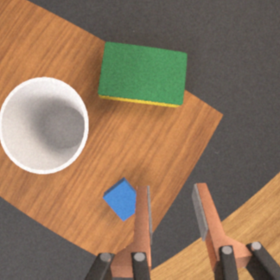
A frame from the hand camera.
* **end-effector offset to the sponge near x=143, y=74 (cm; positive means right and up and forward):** [-1.2, +1.1, +19.5]
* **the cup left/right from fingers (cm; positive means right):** -14.6
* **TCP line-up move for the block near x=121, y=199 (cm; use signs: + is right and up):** [-4.0, -12.5]
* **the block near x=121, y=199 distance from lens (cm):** 31.2
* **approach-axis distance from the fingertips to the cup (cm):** 17.7
